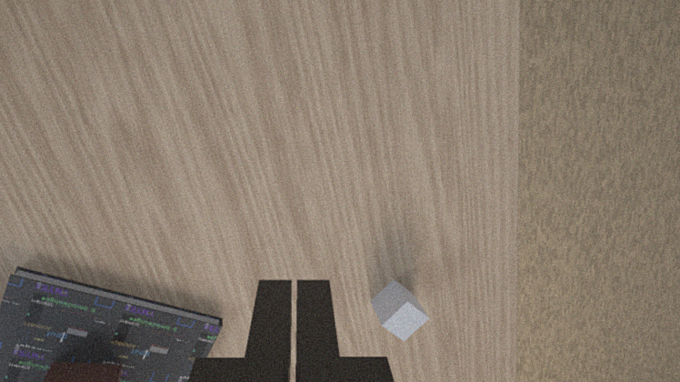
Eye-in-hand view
Need depth of the spot at x=155, y=167 from the camera. Answer in m. Digits only. -> 0.27
For a student exercise: find the displacement, in the gripper frame, from the fingertips to the cube located at x=398, y=310. Answer in m. Digits only. Count left and up and forward as positive. -> (-0.08, -0.10, 0.15)
On which side, left or right, of the fingers is the spot at x=98, y=20? -> left
